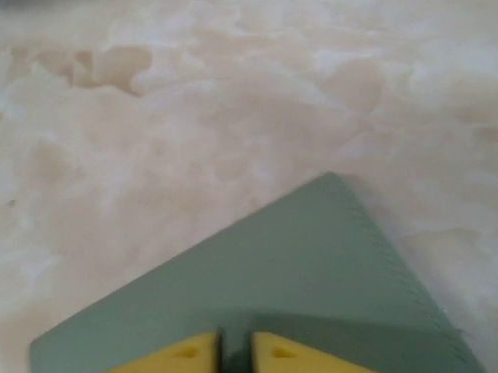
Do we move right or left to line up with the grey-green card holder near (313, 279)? right
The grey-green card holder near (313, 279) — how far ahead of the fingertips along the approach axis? 0.013 m
